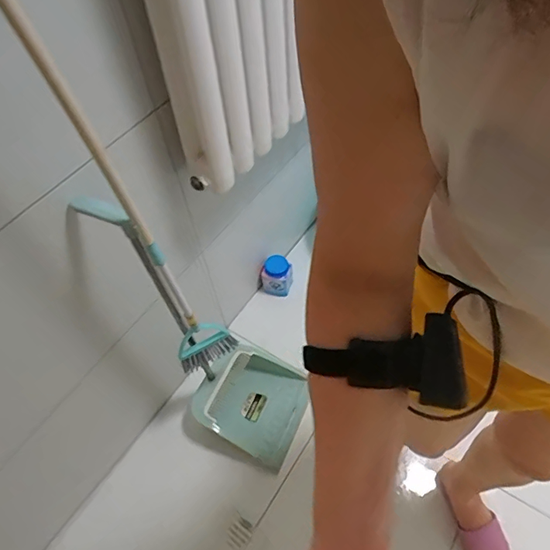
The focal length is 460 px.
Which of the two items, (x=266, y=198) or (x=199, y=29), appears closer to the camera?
(x=199, y=29)

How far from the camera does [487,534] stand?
1004 mm

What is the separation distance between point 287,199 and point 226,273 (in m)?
0.29

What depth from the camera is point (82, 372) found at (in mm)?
930

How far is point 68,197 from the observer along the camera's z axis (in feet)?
2.36

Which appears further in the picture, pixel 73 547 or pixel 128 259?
pixel 73 547

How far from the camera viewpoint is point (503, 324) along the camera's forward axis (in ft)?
1.27

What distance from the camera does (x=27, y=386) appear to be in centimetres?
85.3

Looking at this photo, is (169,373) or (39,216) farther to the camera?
(169,373)

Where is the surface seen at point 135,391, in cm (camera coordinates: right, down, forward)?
(-34.1, 28.6, 111.7)

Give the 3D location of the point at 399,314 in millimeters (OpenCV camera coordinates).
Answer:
(98, 31, 359)

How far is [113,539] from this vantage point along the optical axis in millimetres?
1153

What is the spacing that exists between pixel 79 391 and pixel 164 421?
0.33 metres

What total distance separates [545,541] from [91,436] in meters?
1.08

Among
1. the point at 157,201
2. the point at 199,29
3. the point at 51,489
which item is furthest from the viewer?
the point at 51,489

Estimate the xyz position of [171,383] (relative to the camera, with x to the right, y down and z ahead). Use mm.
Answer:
(-276, 288, 1216)

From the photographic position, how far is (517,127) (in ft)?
0.66

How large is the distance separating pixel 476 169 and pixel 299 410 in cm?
107.2

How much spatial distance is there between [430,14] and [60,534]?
1281mm

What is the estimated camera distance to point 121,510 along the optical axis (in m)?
1.17

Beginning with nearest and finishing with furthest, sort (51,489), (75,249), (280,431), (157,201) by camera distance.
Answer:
(75,249), (157,201), (51,489), (280,431)

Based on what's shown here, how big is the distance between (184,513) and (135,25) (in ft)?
3.83

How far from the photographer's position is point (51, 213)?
711 mm
